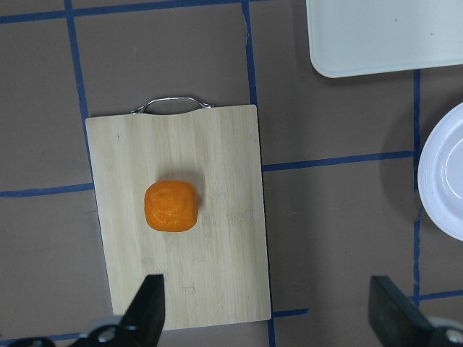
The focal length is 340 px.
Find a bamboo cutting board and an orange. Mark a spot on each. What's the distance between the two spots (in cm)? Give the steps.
Bamboo cutting board: at (217, 275), depth ≈ 50.5 cm
Orange: at (171, 206), depth ≈ 42.1 cm
Gap across the image ≈ 12.4 cm
Depth gap = 50.5 - 42.1 = 8.4 cm
Straight-line distance = sqrt(gap across the image^2 + depth gap^2) = sqrt(12.4^2 + 8.4^2) = 15.0 cm
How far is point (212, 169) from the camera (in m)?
0.481
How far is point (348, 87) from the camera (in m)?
0.484
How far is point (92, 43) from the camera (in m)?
0.460
